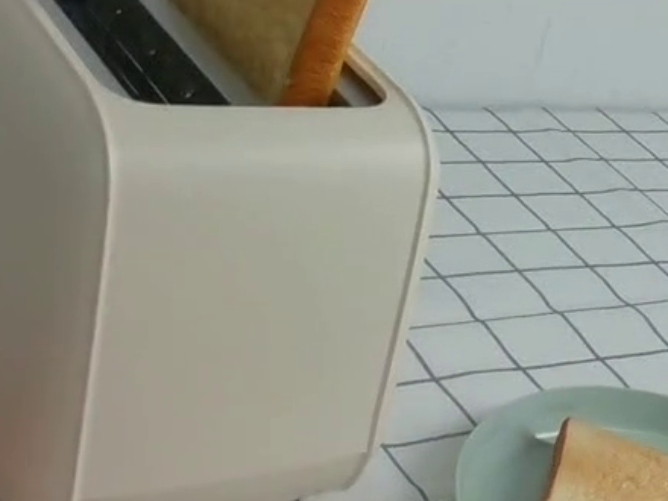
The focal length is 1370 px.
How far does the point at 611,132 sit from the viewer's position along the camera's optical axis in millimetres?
941

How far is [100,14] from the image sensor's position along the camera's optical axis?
525 mm

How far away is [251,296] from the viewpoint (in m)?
0.441

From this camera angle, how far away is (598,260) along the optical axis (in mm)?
765

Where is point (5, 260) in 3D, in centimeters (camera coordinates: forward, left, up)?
(46.5, 10.4, -0.3)

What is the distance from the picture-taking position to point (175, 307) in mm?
430

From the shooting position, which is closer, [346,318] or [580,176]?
[346,318]

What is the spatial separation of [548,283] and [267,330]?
1.006ft

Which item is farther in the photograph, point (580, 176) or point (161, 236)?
point (580, 176)

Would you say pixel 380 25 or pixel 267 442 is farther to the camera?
pixel 380 25

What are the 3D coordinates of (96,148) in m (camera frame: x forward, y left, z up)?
(0.403, 0.066, 0.029)

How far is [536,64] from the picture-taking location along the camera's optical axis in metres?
0.933

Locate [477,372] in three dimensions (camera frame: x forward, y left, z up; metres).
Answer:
(0.637, -0.066, -0.057)

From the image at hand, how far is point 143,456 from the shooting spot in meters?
0.455

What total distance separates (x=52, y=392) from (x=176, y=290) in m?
0.051

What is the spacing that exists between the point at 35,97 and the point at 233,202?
0.068 meters

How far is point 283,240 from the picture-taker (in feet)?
1.427

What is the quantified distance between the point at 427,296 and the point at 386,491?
162mm

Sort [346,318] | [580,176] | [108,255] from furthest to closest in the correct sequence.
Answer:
[580,176], [346,318], [108,255]

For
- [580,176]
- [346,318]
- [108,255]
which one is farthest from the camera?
[580,176]

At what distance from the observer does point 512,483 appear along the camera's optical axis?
56.1 centimetres

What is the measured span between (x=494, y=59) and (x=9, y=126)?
0.512 meters

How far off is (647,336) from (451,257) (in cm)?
11.3
